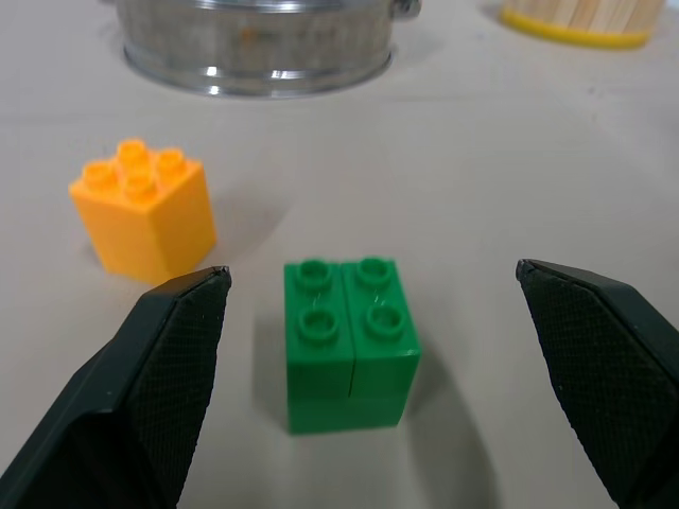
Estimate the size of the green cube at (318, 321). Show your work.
Physical size ≈ 3.6 cm
Opposite edges: (316, 260), (322, 397)
Size in pixels = sqrt((322 - 316)^2 + (397 - 260)^2) = 137 px
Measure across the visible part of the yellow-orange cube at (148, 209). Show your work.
Physical size ≈ 4.4 cm
Opposite edges: (90, 236), (205, 184)
Size in pixels = sqrt((205 - 90)^2 + (236 - 184)^2) = 126 px
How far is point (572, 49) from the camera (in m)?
0.41
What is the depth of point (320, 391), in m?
0.11
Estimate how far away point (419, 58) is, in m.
0.36
